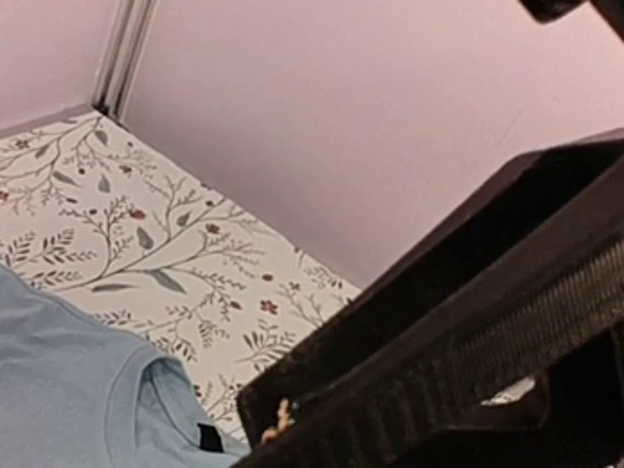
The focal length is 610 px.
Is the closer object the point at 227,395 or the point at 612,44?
the point at 227,395

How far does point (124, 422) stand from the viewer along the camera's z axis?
36.2 centimetres

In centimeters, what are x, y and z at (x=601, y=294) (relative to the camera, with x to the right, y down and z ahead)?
(3.1, 0.6, 6.1)

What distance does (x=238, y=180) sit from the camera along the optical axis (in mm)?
694

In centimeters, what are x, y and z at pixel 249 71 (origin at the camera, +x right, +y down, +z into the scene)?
(-6.7, -17.5, 64.3)

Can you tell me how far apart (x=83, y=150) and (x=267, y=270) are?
9.06 inches

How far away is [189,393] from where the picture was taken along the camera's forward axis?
0.40 meters

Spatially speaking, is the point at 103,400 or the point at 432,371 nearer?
the point at 432,371

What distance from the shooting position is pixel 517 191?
0.11m

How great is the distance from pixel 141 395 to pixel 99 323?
7.2 cm

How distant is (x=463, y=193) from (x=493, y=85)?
0.11 metres

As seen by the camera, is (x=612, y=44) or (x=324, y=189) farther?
(x=324, y=189)

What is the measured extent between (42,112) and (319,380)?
2.047 ft

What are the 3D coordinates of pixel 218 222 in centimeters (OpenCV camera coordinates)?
(-9.1, -1.2, 59.3)

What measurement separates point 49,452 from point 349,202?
40.4cm

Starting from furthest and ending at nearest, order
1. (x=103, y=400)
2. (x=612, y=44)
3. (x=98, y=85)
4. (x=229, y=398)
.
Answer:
(x=98, y=85) > (x=612, y=44) > (x=229, y=398) > (x=103, y=400)

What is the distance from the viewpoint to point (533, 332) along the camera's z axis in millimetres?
63

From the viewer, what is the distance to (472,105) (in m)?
0.55

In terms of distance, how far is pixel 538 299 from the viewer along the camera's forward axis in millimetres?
63

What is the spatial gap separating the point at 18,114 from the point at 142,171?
0.16 m

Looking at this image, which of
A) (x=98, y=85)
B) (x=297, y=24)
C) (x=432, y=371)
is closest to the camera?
(x=432, y=371)

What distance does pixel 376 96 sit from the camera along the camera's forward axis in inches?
23.14

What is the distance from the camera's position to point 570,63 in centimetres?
49.4
